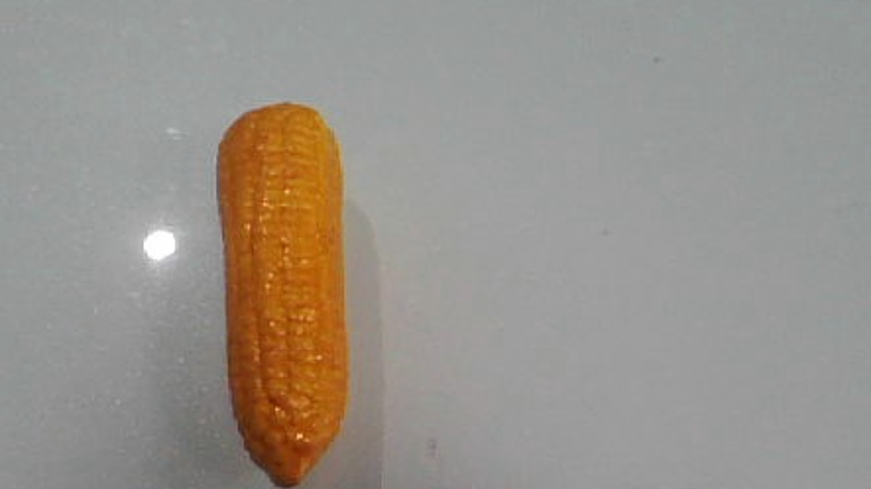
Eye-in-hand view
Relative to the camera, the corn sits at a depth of 0.325 m.
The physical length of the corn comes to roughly 0.132 m.
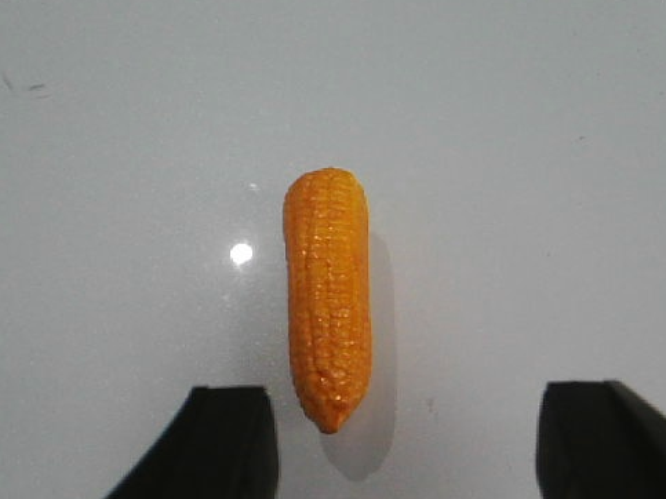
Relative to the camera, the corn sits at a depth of 0.337 m.
